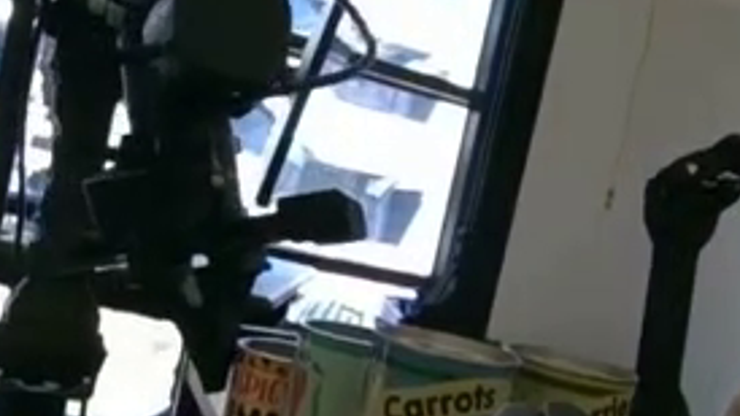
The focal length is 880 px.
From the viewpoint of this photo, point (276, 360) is 0.46 m away.
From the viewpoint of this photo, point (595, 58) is 2.71 m away.
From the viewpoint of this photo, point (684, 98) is 2.79 m away.
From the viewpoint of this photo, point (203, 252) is 0.49 m away.
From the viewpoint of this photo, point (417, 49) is 3.17 m away.
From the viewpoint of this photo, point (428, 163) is 3.21 m away.
